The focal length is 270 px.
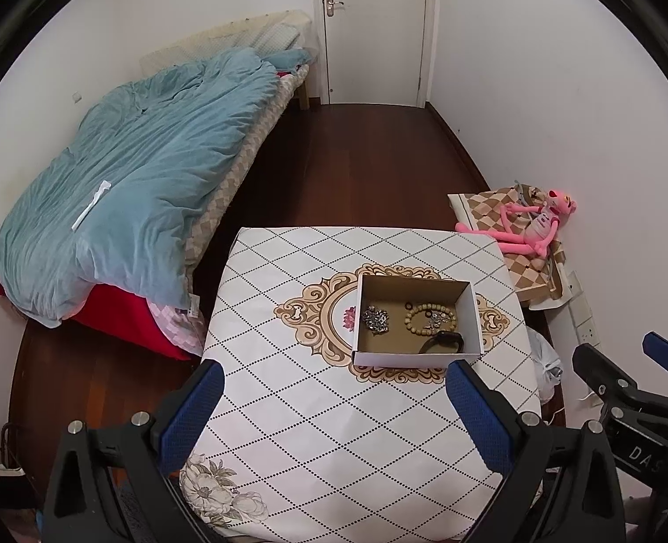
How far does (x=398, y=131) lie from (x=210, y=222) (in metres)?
1.641

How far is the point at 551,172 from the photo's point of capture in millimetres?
703

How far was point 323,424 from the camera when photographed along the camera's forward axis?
336mm

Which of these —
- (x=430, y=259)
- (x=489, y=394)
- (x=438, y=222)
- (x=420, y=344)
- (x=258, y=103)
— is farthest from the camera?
(x=438, y=222)

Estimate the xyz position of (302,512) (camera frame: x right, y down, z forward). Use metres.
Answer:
(-0.043, 0.327, 0.256)

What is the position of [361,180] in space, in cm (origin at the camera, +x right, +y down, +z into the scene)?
(14.4, -48.3, 137.2)

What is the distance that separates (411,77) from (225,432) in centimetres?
255.8

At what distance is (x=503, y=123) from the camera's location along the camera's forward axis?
37.96 inches

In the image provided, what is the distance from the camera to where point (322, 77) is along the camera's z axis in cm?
186.8

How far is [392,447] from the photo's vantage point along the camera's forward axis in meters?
0.313

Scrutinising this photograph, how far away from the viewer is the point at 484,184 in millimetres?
1266

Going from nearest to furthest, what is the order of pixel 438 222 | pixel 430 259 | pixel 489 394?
1. pixel 489 394
2. pixel 430 259
3. pixel 438 222

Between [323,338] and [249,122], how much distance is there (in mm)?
767

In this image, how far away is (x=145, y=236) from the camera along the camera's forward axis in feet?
1.329

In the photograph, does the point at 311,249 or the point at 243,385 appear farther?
the point at 311,249

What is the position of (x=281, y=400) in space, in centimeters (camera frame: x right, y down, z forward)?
(-7.7, 18.7, 35.7)

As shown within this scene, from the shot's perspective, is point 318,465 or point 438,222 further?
point 438,222

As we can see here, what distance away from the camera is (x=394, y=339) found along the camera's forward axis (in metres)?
0.407

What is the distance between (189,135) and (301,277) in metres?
0.549

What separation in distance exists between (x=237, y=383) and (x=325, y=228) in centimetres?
34.2

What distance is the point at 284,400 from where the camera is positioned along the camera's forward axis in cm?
35.8

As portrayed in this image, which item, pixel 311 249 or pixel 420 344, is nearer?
pixel 420 344

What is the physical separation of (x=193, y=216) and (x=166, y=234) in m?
0.109
